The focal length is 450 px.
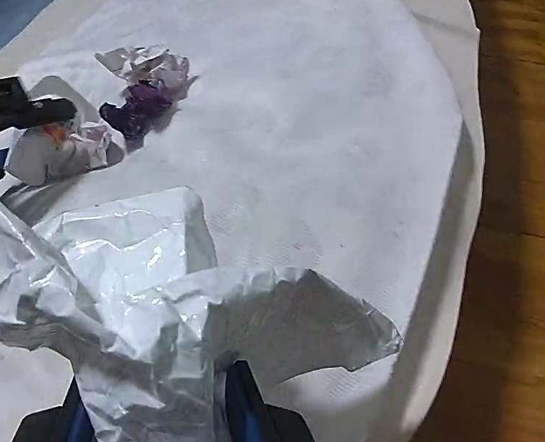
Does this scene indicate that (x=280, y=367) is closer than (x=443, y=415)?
Yes

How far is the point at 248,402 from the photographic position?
97 millimetres

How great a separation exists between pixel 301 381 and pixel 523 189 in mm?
810

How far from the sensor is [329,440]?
0.513 ft

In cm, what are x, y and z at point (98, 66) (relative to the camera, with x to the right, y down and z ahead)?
(-19.4, -18.6, 47.9)

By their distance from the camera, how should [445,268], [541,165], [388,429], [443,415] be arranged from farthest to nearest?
[541,165], [443,415], [445,268], [388,429]

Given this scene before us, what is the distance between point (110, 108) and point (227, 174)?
10.9 centimetres

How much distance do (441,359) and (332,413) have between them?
6.6 centimetres

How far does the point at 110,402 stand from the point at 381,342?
76mm

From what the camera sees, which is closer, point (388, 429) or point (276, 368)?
point (276, 368)

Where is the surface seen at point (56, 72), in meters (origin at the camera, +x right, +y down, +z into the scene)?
(-0.269, -0.201, 0.515)

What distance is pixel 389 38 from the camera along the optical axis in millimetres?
307

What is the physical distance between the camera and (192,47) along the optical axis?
15.92 inches

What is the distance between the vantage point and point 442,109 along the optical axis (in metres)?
0.26

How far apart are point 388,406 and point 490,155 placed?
2.768ft

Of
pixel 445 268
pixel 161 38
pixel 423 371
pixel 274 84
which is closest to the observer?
pixel 423 371

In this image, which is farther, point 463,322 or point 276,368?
point 463,322

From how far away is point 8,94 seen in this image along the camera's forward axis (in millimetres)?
217

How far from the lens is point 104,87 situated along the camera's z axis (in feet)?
1.41

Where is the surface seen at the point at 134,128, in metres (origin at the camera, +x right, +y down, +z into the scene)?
(-0.093, -0.066, 0.296)

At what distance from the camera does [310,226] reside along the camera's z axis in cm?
21.9

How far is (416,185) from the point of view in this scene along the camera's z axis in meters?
0.23

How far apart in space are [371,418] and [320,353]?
0.193 ft
